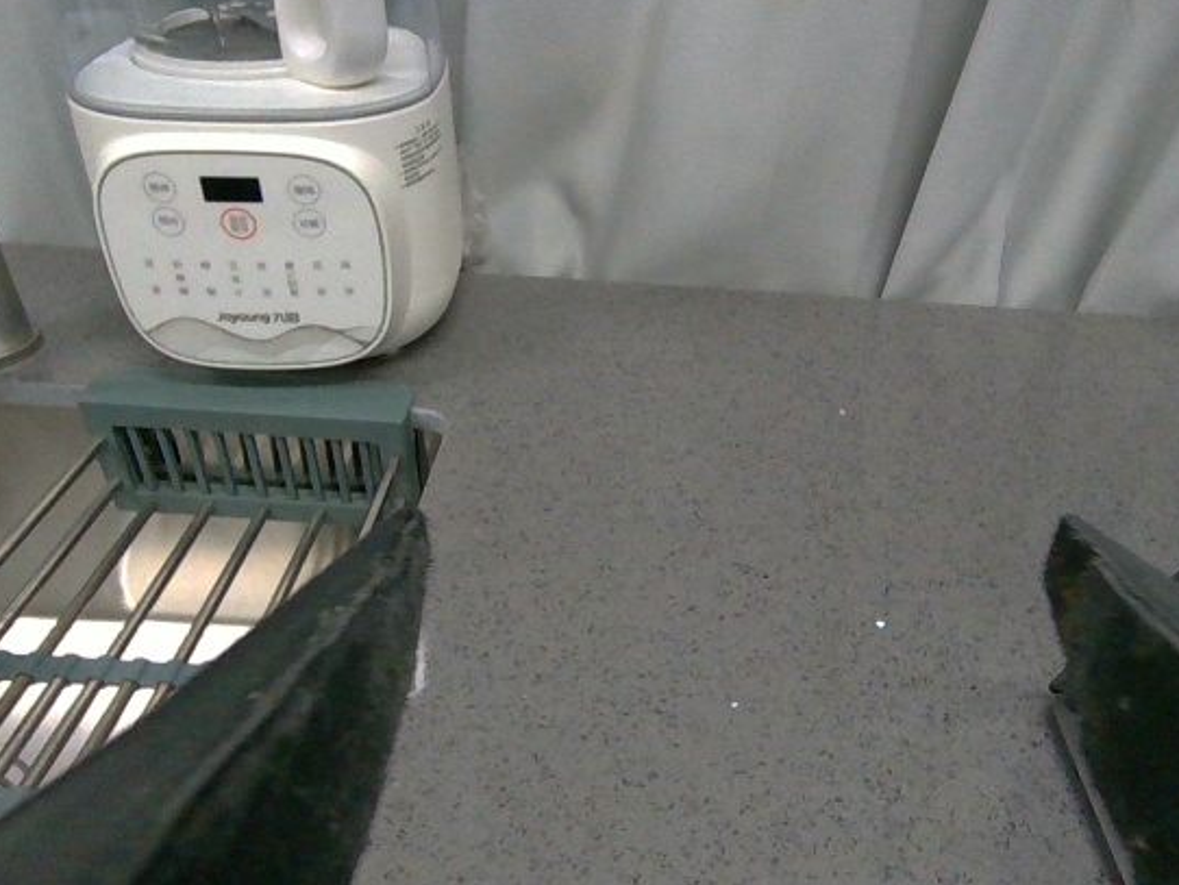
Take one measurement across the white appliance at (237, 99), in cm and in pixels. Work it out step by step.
True size ≈ 19.7 cm
Edges: (74, 119), (445, 75)
Size in the image = √((445 - 74)² + (119 - 75)²) = 374 px
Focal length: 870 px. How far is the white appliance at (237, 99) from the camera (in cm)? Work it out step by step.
Depth = focal length × true size / size in the image = 870 × 19.7 / 374 = 45.8 cm
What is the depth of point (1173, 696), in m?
0.077
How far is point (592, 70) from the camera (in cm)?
62.7
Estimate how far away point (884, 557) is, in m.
0.446
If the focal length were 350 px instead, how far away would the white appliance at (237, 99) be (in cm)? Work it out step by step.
Depth = focal length × true size / size in the image = 350 × 19.7 / 374 = 18.4 cm
